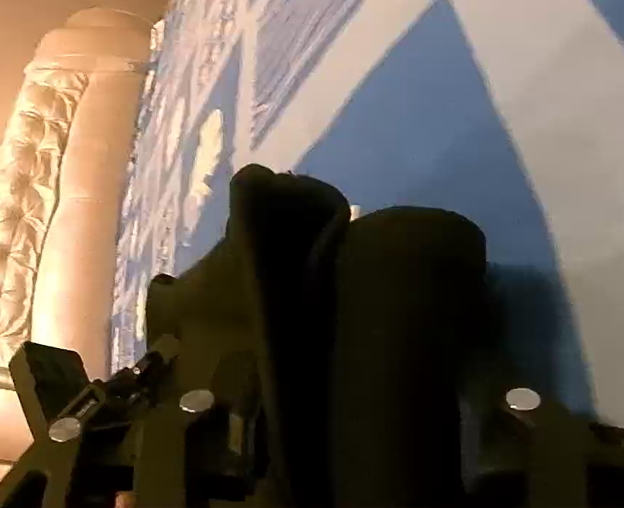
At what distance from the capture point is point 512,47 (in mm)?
110

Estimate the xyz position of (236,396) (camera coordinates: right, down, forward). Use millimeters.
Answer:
(-16, 30, 89)

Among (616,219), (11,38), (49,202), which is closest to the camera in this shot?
(616,219)

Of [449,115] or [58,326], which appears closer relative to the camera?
[449,115]

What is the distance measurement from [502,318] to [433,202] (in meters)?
0.045

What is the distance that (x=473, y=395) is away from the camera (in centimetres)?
7.9

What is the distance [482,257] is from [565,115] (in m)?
0.041

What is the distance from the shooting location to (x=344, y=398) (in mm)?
92

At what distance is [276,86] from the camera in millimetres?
283

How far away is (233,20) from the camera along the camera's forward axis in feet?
1.543

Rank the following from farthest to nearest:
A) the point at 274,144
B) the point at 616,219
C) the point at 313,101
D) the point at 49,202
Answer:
the point at 49,202, the point at 274,144, the point at 313,101, the point at 616,219

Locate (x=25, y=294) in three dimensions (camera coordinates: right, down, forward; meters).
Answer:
(-0.930, 0.154, 1.240)

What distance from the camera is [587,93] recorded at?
0.287 ft

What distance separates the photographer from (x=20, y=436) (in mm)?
1067

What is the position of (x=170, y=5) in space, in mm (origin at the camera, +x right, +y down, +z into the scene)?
(-694, -1125, 1792)

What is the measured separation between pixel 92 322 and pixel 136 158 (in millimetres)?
569

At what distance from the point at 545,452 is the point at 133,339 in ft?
3.035

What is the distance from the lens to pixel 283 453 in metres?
0.090

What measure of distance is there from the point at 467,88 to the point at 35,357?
374 millimetres

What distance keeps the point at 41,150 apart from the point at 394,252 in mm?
1746

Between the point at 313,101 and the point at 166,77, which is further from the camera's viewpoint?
the point at 166,77

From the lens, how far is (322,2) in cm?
23.7

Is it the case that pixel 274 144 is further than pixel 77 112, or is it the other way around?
pixel 77 112
